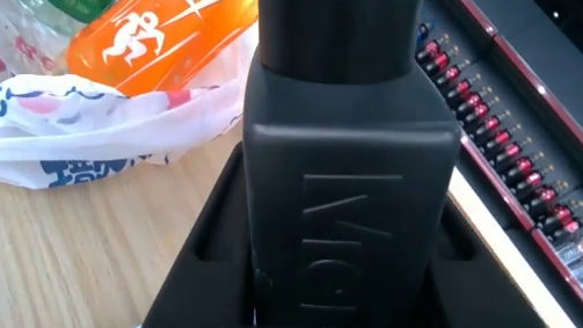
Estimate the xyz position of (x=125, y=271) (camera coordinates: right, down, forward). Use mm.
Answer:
(-87, 57, 198)

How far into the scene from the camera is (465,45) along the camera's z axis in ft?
6.58

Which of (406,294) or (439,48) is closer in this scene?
(406,294)

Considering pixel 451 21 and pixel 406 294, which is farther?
pixel 451 21

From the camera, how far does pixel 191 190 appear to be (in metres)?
0.29

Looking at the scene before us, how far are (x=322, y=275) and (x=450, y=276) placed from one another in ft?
0.09

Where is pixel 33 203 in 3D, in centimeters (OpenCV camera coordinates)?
(-12.1, 1.9, 17.6)

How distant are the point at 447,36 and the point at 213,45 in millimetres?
2107

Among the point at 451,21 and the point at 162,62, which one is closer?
the point at 162,62

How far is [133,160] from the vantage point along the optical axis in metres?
0.22

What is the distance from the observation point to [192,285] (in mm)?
72

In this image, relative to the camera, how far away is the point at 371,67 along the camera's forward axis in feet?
0.20

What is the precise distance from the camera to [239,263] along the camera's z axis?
7.7cm

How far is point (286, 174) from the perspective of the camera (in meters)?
0.06

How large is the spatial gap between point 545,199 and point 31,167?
6.890 ft

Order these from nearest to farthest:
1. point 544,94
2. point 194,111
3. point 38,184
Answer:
1. point 38,184
2. point 194,111
3. point 544,94

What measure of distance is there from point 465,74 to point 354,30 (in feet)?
7.16

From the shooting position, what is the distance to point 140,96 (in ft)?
0.59

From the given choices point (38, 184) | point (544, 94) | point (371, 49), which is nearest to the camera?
point (371, 49)

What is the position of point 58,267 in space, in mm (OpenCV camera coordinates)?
(-105, 47, 169)

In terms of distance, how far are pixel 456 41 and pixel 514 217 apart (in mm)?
965

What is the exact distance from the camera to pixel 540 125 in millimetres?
1860

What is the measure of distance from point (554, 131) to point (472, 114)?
1.259ft
